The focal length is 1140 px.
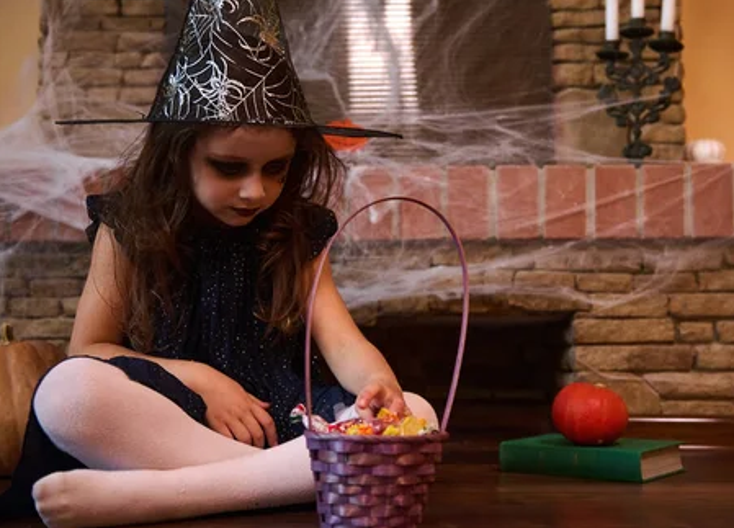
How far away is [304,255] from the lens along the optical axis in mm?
1669

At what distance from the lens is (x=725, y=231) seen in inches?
96.8

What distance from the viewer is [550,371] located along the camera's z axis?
285 cm

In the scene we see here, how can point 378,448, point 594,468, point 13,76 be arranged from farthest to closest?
point 13,76 > point 594,468 > point 378,448

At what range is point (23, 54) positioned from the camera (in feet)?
9.89

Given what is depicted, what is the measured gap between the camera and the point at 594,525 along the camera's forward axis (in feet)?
4.52

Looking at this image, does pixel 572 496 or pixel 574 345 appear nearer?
pixel 572 496

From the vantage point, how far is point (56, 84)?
2.96 meters

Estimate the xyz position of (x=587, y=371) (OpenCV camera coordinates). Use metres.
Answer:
(0.49, 0.24, 2.49)

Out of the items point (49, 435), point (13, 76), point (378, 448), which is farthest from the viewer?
point (13, 76)

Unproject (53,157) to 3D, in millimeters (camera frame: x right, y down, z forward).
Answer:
(-697, -236, 2552)

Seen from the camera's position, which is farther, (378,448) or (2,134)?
(2,134)

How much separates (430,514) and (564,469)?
18.2 inches

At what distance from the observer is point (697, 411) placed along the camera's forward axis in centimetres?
247

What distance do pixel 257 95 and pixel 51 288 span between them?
1208 mm

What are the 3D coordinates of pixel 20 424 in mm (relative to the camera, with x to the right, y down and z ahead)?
(-581, 269, 1920)

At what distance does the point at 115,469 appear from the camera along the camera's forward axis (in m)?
1.46

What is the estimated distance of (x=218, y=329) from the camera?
168 cm

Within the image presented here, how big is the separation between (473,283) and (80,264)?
0.87 meters

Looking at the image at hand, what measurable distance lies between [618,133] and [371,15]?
0.73 meters

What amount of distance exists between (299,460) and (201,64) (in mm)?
536

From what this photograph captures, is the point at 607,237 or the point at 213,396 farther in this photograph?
the point at 607,237

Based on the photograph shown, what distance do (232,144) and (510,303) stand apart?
1163mm
